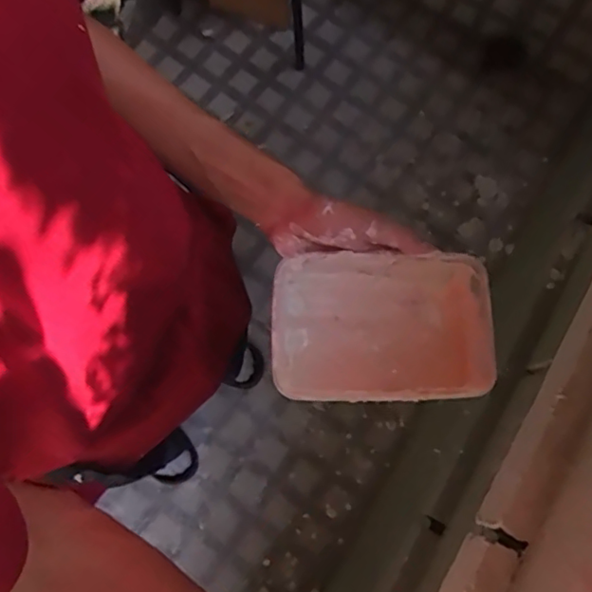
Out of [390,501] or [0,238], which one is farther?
[390,501]

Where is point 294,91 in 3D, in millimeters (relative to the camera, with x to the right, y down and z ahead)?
(-4, -599, 1739)

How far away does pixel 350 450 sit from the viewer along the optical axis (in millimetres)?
1505

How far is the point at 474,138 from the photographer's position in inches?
69.81

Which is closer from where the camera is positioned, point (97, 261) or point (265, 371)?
point (97, 261)

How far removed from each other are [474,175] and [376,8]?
59.6 cm

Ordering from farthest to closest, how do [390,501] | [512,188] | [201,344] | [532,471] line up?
[512,188], [390,501], [532,471], [201,344]

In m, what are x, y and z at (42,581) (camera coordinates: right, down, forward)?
(-0.147, 0.165, 0.345)

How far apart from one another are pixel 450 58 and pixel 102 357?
5.231ft

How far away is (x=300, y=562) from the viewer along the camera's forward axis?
142.8cm

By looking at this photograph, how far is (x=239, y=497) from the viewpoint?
1468 mm

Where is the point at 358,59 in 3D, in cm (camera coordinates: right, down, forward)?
(18.5, -70.3, 176.4)

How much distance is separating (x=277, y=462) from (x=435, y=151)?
0.972 metres

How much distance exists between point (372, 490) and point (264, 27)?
1.328 meters

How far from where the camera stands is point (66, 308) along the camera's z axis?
0.360m

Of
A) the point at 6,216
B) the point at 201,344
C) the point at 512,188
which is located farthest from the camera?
the point at 512,188

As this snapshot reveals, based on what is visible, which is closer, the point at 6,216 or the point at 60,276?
the point at 6,216

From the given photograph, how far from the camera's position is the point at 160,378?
19.79 inches

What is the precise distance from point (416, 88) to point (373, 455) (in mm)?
1049

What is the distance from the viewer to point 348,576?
1411mm

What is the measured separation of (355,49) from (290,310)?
4.884 ft

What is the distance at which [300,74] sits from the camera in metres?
1.740

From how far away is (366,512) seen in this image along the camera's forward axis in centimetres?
146.9
